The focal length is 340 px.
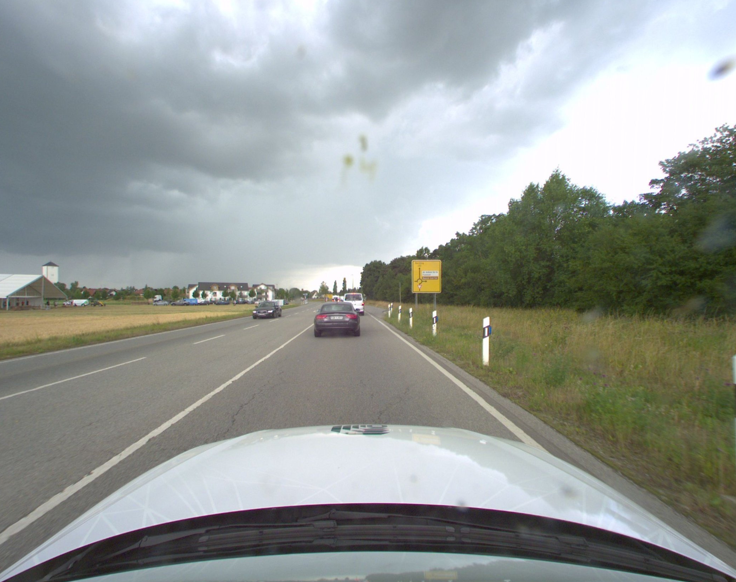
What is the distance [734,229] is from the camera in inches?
495

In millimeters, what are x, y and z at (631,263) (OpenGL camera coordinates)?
(10870, 1130, -14708)

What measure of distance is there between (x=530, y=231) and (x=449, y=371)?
21382 mm

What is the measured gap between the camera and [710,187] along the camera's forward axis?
22.3m

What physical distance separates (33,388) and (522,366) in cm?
905

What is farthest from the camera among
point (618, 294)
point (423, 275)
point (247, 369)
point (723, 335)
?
point (423, 275)

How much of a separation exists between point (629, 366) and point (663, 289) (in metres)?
10.8

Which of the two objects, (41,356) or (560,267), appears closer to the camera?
(41,356)

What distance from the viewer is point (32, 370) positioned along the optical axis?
7.65m

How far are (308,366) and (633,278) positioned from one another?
59.1 ft

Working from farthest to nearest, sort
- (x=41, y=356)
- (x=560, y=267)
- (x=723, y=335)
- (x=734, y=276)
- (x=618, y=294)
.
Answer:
(x=560, y=267)
(x=618, y=294)
(x=734, y=276)
(x=41, y=356)
(x=723, y=335)

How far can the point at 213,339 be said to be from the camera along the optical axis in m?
13.5

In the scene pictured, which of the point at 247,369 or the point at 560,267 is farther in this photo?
the point at 560,267

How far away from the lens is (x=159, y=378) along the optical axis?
6.70 metres

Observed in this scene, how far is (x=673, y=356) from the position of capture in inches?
288

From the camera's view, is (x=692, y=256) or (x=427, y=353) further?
(x=692, y=256)

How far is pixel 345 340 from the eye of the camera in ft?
39.6

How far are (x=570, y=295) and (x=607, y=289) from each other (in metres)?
6.39

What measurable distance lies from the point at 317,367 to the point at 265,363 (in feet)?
4.87

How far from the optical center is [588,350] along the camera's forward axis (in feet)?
28.8

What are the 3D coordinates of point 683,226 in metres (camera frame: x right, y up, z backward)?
(13.87, 2.82, -15.76)

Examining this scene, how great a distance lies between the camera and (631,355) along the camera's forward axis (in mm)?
7597

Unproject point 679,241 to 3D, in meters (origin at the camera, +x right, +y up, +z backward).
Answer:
(12.45, 1.97, -14.32)
